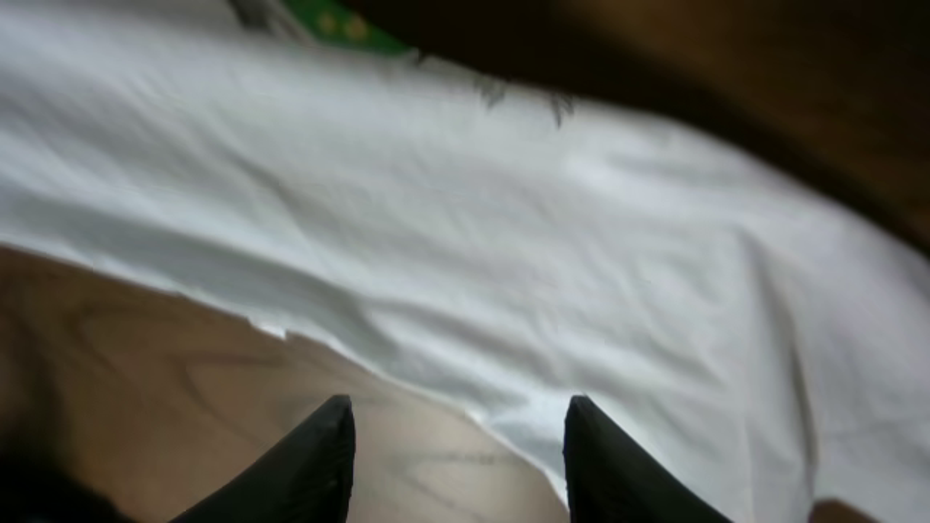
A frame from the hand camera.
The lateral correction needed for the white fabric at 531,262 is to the right.
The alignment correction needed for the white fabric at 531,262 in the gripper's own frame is 4.2 centimetres right and 5.1 centimetres down.
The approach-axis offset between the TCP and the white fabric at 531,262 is 19.2 centimetres.
